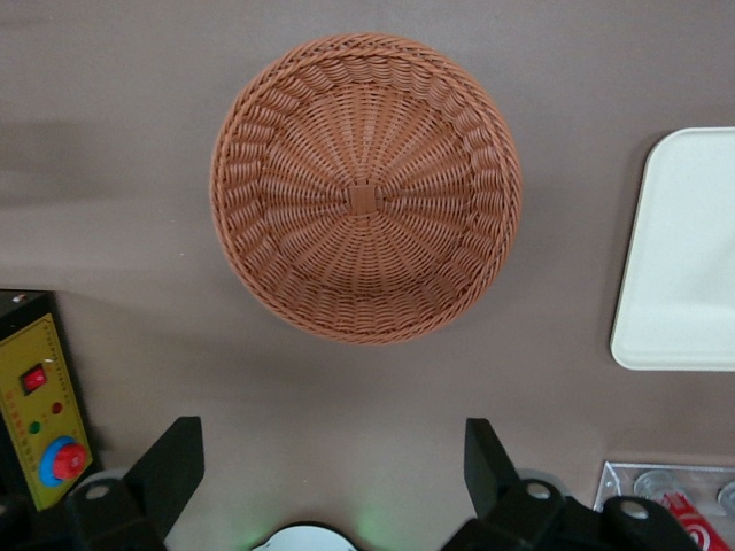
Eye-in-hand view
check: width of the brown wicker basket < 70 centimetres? Yes
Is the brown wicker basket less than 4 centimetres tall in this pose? No
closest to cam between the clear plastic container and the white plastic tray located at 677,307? The white plastic tray
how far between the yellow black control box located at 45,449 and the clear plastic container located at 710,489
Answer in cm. ~82.7 centimetres
